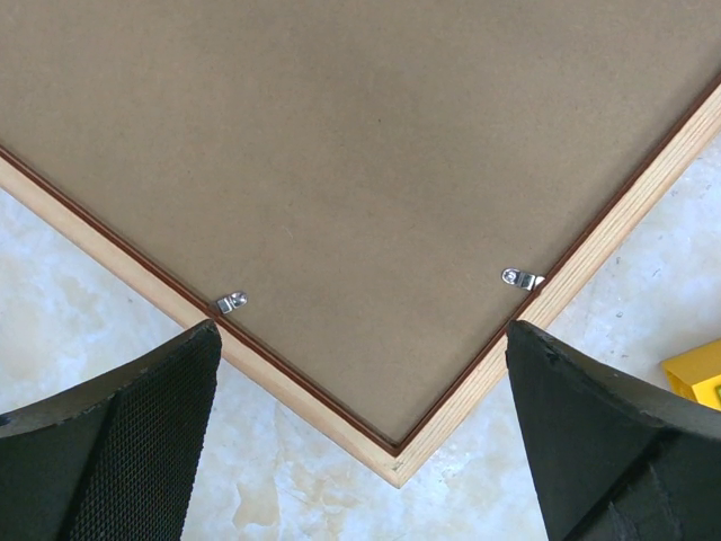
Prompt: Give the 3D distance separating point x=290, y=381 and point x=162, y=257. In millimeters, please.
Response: About 98 millimeters.

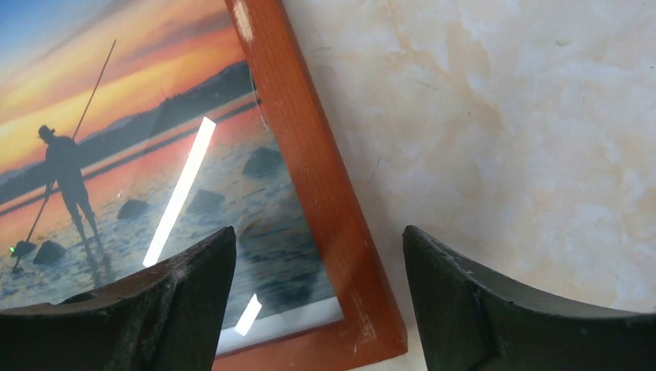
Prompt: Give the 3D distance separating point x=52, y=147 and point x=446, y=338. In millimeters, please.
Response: About 205 millimeters.

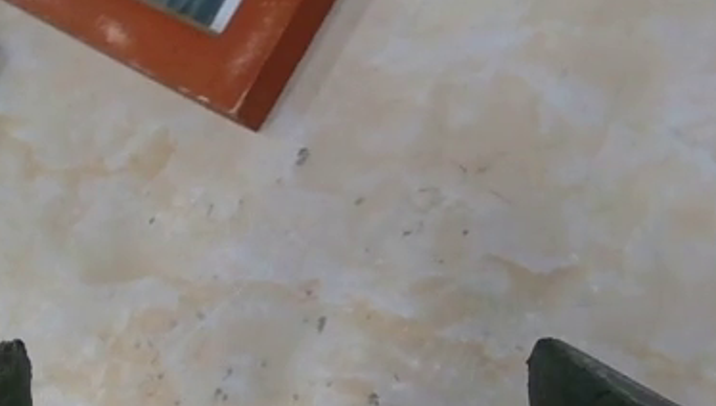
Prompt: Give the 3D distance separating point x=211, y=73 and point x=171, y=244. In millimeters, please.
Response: About 60 millimeters.

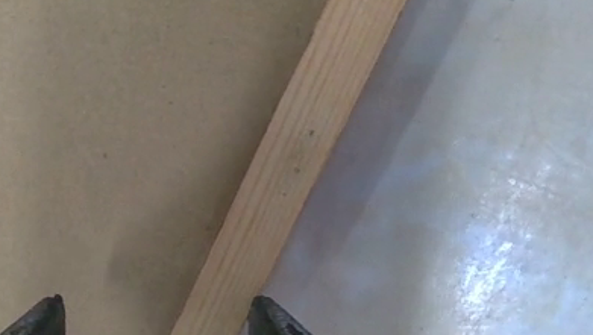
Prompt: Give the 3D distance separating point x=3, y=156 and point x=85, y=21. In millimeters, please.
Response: About 41 millimeters.

